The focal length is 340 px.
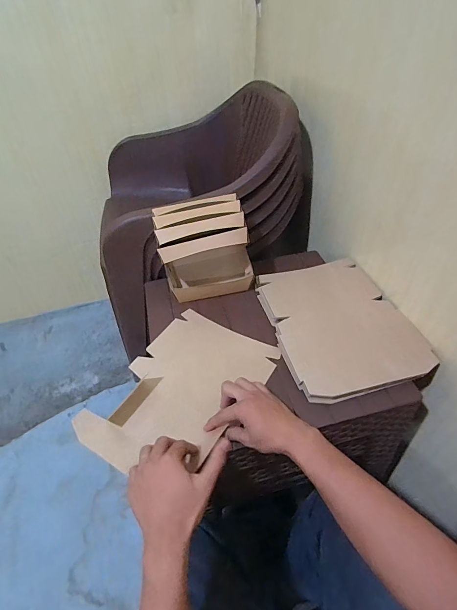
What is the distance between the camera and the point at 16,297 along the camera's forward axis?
1.552 m

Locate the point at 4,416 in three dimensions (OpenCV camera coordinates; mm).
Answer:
(-830, 413, 1262)

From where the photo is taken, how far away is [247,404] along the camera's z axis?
0.514 metres

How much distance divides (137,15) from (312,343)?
115.2 centimetres

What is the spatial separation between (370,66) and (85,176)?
1014 millimetres

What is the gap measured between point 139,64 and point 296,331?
1060 mm

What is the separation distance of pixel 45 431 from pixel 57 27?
129.7cm

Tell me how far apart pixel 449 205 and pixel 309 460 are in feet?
1.433

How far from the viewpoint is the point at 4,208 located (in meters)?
1.284

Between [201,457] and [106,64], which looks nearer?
[201,457]

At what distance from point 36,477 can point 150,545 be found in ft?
3.081

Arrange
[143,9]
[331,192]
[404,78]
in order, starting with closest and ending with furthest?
1. [404,78]
2. [331,192]
3. [143,9]

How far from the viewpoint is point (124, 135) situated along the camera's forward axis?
1.225 meters

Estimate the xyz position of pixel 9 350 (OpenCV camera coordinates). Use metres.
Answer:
(-0.931, 0.195, 1.447)

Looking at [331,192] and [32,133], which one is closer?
[331,192]

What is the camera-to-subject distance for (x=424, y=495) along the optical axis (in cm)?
74.6

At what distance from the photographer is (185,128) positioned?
1.119 m

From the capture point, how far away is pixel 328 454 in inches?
17.45

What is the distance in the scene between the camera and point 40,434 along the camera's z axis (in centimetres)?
121.0

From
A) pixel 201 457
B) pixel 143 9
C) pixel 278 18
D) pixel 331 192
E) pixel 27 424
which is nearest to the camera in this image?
pixel 201 457

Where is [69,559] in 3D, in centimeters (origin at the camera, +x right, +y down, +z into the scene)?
(-44.2, 70.7, 94.5)

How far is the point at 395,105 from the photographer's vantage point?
1.978 feet

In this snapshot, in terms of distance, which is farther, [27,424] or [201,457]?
[27,424]
